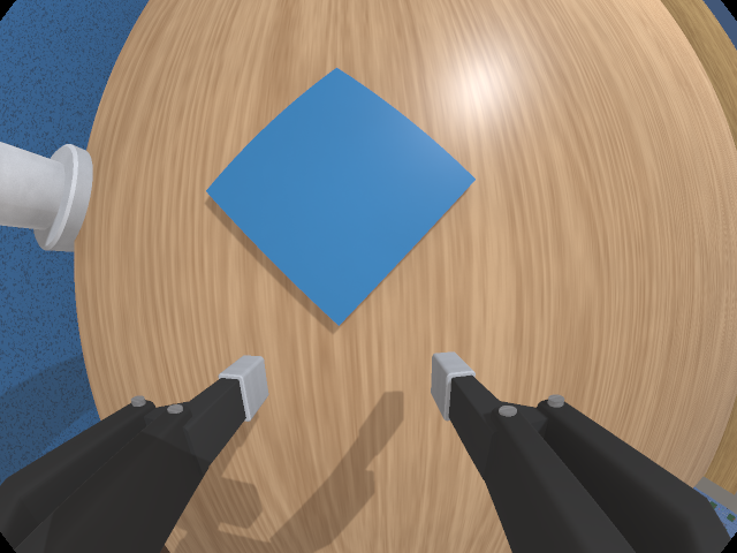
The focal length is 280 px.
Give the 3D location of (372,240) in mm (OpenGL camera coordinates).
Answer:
(2, 17, -131)

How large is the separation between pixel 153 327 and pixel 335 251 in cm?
12.5

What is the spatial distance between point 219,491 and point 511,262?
0.809ft

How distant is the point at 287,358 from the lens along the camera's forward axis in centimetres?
13.7

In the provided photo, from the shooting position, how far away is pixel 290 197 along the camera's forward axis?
5.11 inches

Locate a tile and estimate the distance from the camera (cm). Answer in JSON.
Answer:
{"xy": [339, 190], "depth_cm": 13.0}

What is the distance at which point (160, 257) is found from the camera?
134 millimetres

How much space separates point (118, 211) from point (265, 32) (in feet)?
0.525

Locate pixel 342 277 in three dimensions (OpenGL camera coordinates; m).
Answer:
(-0.012, 0.000, -0.131)

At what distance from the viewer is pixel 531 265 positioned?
0.456ft

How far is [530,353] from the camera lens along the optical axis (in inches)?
5.51

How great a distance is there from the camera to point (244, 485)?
13.8cm

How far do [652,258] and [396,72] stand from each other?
0.784 feet

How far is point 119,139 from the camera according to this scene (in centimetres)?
13.1

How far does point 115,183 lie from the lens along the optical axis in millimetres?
132
